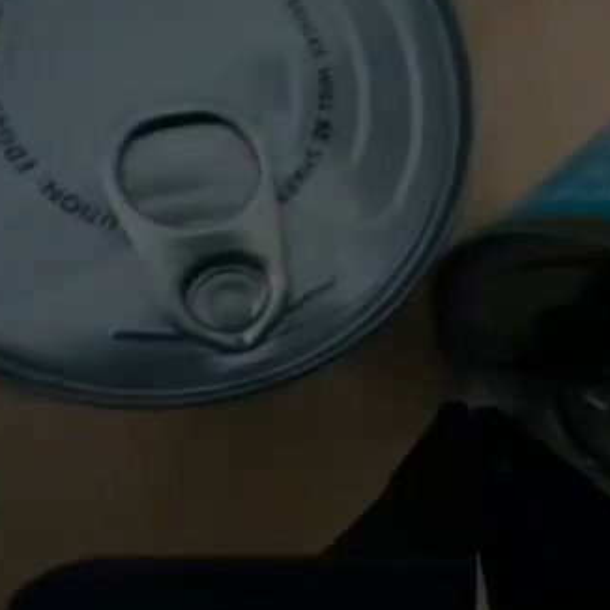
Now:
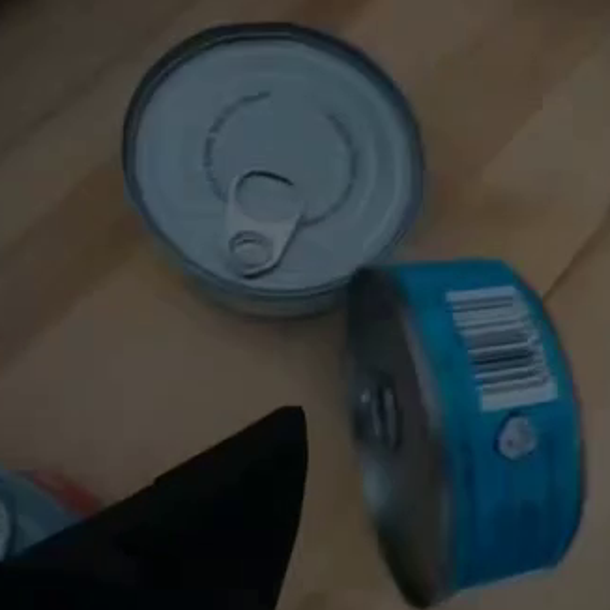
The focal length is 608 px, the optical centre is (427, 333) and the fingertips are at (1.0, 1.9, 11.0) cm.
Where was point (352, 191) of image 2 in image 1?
[334, 84]
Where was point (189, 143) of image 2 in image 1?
out of view
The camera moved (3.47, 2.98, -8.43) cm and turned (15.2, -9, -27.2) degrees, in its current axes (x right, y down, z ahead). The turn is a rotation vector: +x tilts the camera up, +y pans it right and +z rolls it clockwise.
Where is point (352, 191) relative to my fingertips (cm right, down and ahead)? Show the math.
Match in image 1: (334, 84)
Lens distortion: small
With the camera's turn undone = (334, 84) rotated by (-15.2, 9, 27.2) degrees = (509, 260)
Disparity in x = 509 - 352 = 157 px
Pixels from centre = 509 - 427 = 82 px
Depth = (focal length × move right - pixels from centre × move ahead) / disparity = (608 × 3.47 - 82 × (-8.43)) / 157 = (2109.76 - (-691.26)) / 157 = 2801.02 / 157 = 17.8 cm
Right of the camera = (x - centre x) × depth / focal length = (352 - 427) × 17.8 / 608 = -2.2 cm
Down from the camera = (y - centre y) × depth / focal length = (191 - 333) × 17.8 / 608 = -4.2 cm
Offset = (right, down, depth) - fingertips = (-2.2, -4.2, 17.8) - (1.0, 1.9, 11.0) = (-3.2, -6.1, 6.8) cm
Between the fingers? no
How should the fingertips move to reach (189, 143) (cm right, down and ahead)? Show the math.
Match in image 1: out of view, so can't triangulate
Depth by eye ≈ 16.8 cm
Right of the camera = (x - centre x) × depth / focal length = (189 - 427) × 16.8 / 608 = -6.6 cm
Down from the camera = (y - centre y) × depth / focal length = (143 - 333) × 16.8 / 608 = -5.2 cm
Offset = (right, down, depth) - fingertips = (-6.6, -5.2, 16.8) - (1.0, 1.9, 11.0) = (-7.6, -7.1, 5.8) cm
Between the fingers? no
